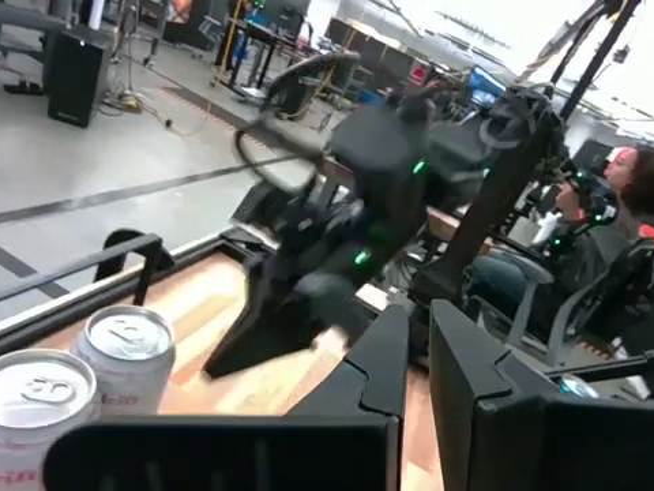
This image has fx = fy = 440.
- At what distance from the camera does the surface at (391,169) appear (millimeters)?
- 288 millimeters, roughly.
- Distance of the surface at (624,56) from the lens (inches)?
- About 162.4 inches.
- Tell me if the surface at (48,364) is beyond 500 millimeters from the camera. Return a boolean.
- False
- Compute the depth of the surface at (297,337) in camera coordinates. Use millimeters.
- The camera is 322 millimeters from the surface at (297,337).
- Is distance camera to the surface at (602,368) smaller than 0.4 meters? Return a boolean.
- False
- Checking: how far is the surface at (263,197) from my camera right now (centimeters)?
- Around 31.7 centimeters.
